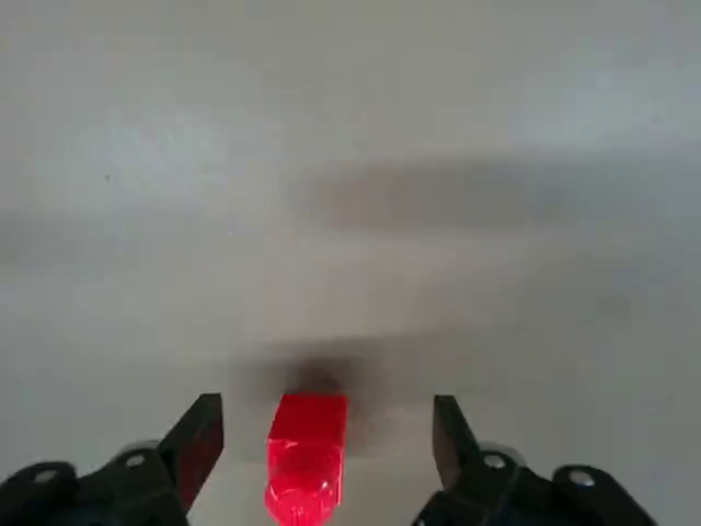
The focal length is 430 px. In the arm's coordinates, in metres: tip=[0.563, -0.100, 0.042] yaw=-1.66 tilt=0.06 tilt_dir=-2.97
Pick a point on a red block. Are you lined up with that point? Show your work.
Red block: pixel (309, 454)
Where the gripper would land: (334, 367)
Offset right in the image ≈ -0.007 m
Offset up in the image ≈ -0.019 m
Image right, in the arm's axes = (cos(yaw), sin(yaw)) = (cos(-1.66), sin(-1.66)) = (-0.089, -0.996)
Image up, in the arm's axes = (-sin(yaw), cos(yaw)) = (0.996, -0.089)
Move = offset right * image right + offset up * image up = -0.007 * (-0.089, -0.996) + (-0.019) * (0.996, -0.089) = (-0.018, 0.009) m
Target = tip + move = (0.563, -0.100) + (-0.018, 0.009) = (0.545, -0.091) m
Length of the move = sqrt((-0.018)^2 + 0.009^2) = 0.02012 m
Lined up (within 0.02 m)? 0.02012 >= 0.02, so no
